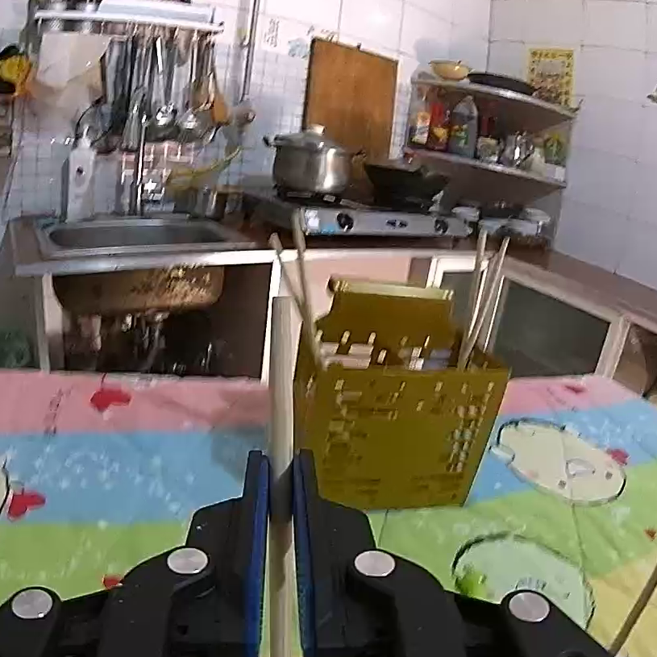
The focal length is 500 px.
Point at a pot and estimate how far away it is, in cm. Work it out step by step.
Location: (312, 164)
Edges: (272, 173), (350, 153)
Size in pixels = √((350 - 272)² + (173 - 153)²) = 81 px
Real size ≈ 24.2 cm
Distance = focal length × real size / size in pixels = 500 × 24.2 / 81 = 149.4 cm
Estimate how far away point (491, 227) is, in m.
1.966
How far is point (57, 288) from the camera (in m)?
1.105
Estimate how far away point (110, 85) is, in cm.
130.1
